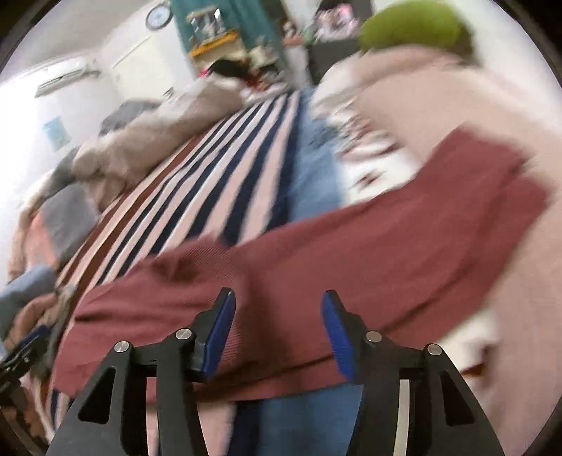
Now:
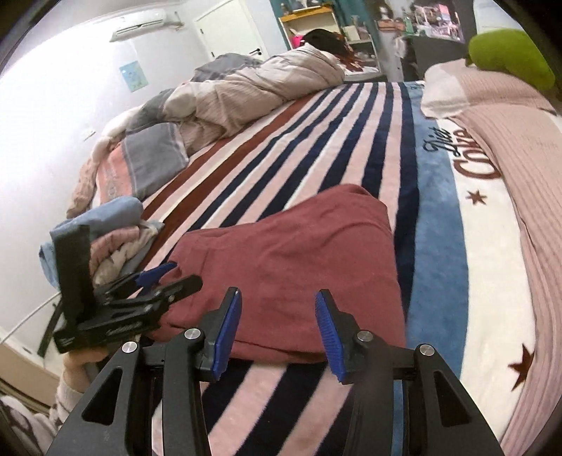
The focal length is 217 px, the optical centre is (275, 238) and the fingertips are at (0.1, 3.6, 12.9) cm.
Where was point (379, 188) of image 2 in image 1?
[248, 205]
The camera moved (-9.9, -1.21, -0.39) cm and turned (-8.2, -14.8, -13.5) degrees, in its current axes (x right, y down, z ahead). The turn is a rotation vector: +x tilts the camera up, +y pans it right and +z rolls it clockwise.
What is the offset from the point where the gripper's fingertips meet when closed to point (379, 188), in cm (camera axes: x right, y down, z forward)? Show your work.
Same point in image 1: (248, 205)
Lens distortion: too large to triangulate
Depth by eye ≈ 29.7 cm
Right of the camera ≈ 15.8 cm
Down from the camera ≈ -7.7 cm
Offset = (right, down, depth) − fingertips = (15.8, -7.7, 29.7) − (0.1, 3.6, 12.9) = (15.7, -11.3, 16.8) cm
Would the fingertips close on that exact spot? no
